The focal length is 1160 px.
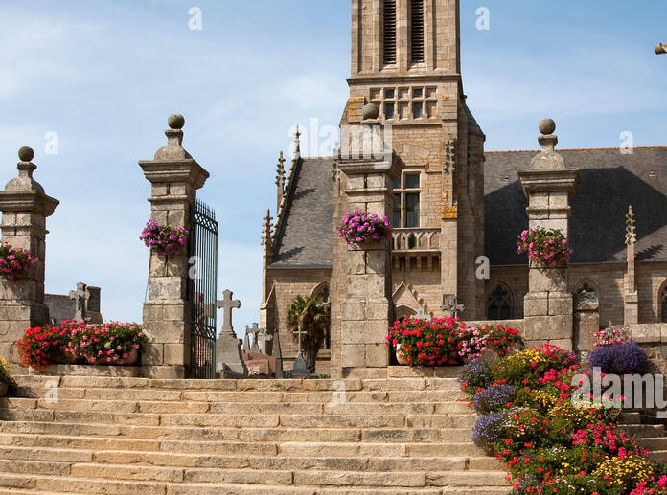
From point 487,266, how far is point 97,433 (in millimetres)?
30541

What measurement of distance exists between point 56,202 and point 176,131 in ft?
6.86

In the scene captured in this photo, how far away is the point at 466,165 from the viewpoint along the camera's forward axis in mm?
42061

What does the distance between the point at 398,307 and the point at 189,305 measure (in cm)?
2575

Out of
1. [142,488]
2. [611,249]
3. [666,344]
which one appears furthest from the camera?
[611,249]

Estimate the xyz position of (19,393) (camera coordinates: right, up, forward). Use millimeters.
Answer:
(-4066, -1894, 15125)

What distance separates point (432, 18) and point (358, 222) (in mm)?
29118

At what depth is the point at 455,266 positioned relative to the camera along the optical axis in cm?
4047

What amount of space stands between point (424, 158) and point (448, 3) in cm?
616

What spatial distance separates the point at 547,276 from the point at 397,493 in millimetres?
4630

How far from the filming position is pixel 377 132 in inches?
632

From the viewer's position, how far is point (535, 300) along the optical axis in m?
14.7

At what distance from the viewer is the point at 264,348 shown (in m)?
38.7

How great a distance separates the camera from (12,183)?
16658 mm

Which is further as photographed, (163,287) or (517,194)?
(517,194)

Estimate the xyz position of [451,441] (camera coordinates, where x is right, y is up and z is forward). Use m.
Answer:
(1.24, -2.04, 12.25)

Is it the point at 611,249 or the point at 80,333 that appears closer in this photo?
the point at 80,333

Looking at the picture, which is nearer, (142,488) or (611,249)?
(142,488)

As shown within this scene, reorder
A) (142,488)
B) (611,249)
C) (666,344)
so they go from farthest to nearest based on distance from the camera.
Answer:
(611,249) → (666,344) → (142,488)

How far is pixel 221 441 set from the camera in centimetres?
1277

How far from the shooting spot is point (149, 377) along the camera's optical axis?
1590 centimetres

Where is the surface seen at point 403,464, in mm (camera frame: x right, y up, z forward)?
(709, -2184, 11756)

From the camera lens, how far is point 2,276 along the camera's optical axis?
16366 mm
